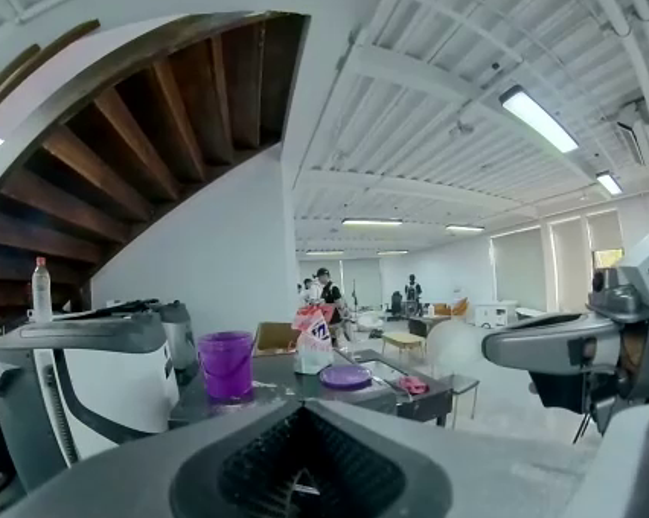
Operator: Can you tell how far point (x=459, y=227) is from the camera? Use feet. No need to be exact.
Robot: 16 feet.
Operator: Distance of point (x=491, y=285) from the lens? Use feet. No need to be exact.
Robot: 17 feet.
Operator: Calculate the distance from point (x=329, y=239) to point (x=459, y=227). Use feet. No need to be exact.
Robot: 9 feet.
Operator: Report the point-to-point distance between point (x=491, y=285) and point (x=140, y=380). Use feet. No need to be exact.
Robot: 22 feet.
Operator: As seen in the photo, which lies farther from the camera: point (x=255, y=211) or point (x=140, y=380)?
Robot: Point (x=255, y=211).
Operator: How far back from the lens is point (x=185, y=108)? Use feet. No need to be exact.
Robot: 3 feet.
